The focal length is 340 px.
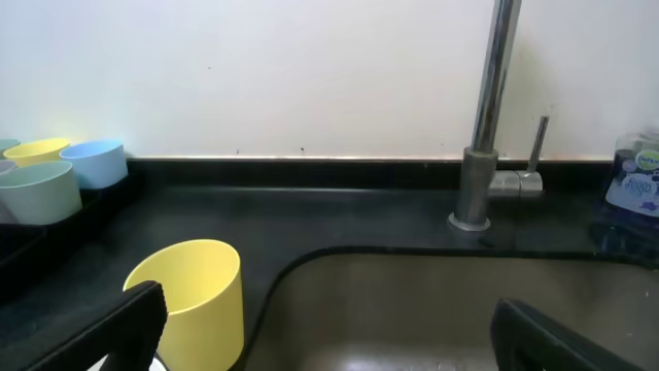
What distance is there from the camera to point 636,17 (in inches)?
14.08

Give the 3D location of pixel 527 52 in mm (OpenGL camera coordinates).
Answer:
(226, 157, -381)

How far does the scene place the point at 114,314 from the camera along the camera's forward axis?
2.94 inches

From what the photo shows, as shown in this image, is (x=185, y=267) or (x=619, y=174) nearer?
(x=185, y=267)

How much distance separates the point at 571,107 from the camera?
40.0 centimetres

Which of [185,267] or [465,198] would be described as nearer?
[185,267]

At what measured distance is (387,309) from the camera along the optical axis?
278 mm

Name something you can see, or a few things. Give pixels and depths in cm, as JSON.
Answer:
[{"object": "faucet", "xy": [492, 123], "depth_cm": 32.4}, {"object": "bottle", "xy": [636, 177], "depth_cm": 34.8}, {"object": "plain white wall", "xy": [308, 71], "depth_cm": 42.3}]

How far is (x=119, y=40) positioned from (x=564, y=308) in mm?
564

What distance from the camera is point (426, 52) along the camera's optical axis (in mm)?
400

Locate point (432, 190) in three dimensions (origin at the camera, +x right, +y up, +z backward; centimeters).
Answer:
(13.2, -0.1, -42.9)

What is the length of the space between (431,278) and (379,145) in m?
0.209

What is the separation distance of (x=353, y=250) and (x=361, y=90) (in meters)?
0.210

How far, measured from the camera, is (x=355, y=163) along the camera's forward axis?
1.465 feet

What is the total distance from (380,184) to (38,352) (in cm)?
40.7

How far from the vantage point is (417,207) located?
39.5 cm

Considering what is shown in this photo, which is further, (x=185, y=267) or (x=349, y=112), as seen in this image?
(x=349, y=112)

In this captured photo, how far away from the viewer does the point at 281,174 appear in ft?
1.526
